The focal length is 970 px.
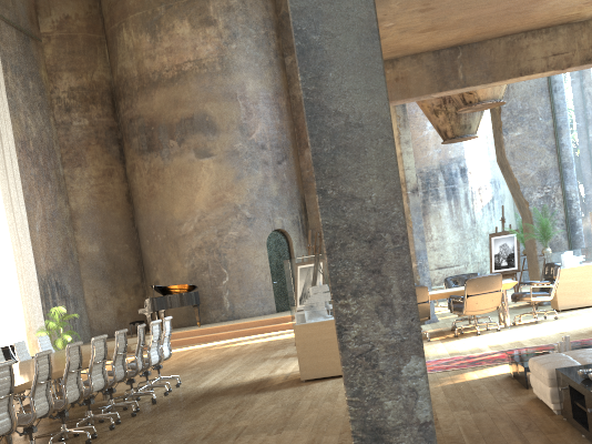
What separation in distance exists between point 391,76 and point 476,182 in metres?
14.1

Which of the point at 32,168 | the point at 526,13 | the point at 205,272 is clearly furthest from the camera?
the point at 205,272

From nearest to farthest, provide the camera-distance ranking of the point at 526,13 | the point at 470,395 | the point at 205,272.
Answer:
1. the point at 470,395
2. the point at 526,13
3. the point at 205,272

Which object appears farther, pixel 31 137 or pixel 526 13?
pixel 31 137

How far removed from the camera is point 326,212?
531 cm

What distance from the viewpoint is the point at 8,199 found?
2234 centimetres

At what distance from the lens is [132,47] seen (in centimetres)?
2755

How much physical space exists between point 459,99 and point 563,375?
1096cm

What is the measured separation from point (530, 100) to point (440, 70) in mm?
6762

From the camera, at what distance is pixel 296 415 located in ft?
30.6

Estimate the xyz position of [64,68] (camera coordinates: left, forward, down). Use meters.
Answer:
(6.51, 27.78, -4.30)

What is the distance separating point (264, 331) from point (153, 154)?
21.2 feet

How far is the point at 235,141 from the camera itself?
26973 mm

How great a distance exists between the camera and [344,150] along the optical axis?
532 cm

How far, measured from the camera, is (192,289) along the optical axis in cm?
2590

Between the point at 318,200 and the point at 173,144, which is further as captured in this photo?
the point at 173,144

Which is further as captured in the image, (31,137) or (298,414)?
(31,137)

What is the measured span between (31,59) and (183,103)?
4.22m

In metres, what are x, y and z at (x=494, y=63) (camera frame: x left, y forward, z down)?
(-2.46, 12.90, -1.93)

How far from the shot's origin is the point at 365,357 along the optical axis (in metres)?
5.27

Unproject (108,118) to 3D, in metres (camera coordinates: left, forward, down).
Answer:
(5.45, 28.53, -2.99)

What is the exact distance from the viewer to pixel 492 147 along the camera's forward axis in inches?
1071

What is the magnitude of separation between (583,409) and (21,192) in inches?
747
